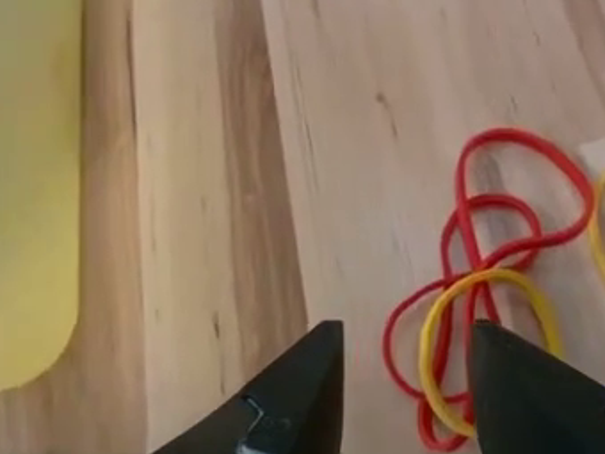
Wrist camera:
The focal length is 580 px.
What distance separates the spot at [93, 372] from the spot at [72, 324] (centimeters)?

1.5 centimeters

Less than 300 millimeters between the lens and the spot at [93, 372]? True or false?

True

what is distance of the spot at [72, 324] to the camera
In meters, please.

0.157 meters

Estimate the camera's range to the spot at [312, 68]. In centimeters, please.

17.1 centimeters

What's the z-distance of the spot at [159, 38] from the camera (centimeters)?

19.1 centimeters

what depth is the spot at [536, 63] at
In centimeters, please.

15.3 centimeters

